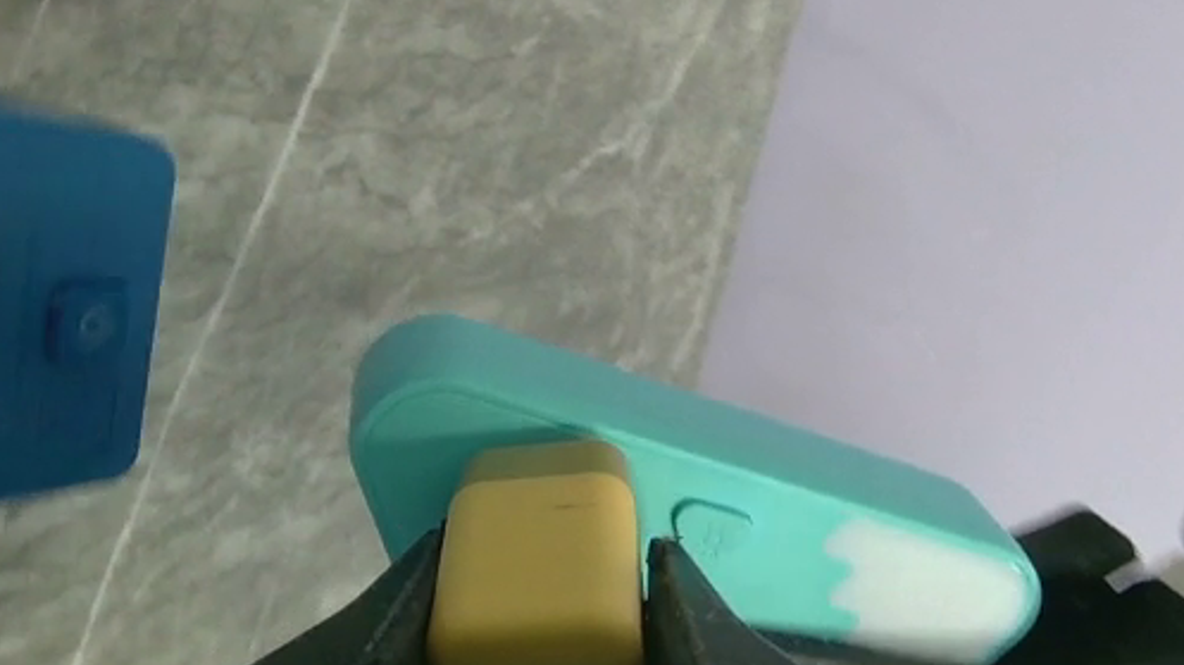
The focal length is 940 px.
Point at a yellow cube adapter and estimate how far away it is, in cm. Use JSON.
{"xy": [537, 663], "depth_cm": 11.0}
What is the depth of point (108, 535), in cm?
27.2
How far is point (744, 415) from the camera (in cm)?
17.3
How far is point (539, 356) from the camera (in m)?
0.160
